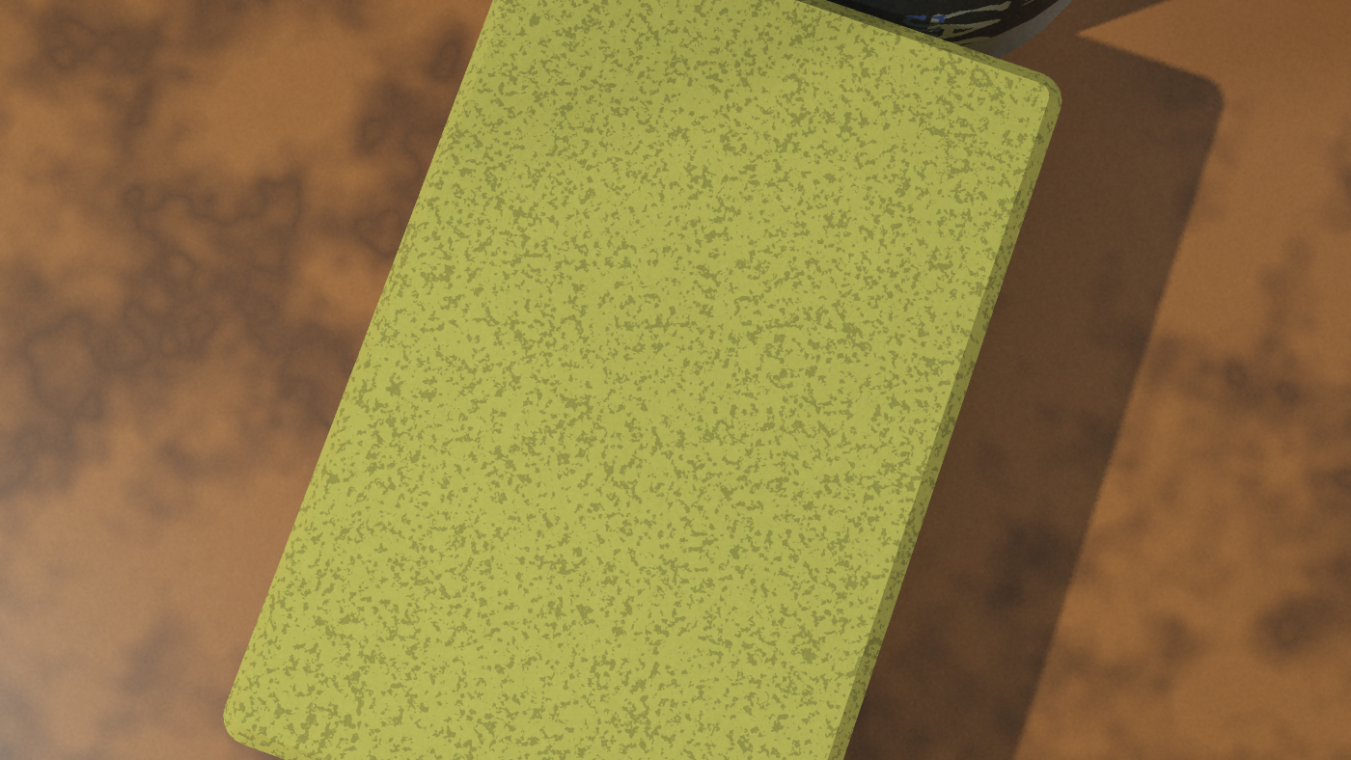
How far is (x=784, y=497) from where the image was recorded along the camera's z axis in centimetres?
22.6

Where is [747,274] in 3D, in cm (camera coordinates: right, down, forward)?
(0.9, -1.3, 22.9)

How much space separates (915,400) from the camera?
0.746 feet

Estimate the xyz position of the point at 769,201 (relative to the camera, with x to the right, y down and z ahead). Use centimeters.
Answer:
(1.2, -2.2, 23.1)

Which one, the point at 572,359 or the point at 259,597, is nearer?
the point at 572,359

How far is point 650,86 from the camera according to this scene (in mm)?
233

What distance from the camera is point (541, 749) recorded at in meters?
0.22

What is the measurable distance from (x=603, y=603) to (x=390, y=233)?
0.244ft

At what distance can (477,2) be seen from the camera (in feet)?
0.90

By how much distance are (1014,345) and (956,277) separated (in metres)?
0.04

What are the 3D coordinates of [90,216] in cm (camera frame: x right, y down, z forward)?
(-8.5, -2.4, 27.0)

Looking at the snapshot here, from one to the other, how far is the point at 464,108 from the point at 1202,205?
0.11 m

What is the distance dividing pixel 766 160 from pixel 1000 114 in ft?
0.10

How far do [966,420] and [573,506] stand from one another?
0.225ft

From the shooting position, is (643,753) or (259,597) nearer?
(643,753)

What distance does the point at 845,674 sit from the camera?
0.22 m

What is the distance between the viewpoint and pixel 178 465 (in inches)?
10.44

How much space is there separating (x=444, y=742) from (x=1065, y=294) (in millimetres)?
112

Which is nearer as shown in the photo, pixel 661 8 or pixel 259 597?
pixel 661 8

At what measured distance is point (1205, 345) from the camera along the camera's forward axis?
26.8 centimetres

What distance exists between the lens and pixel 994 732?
0.855ft
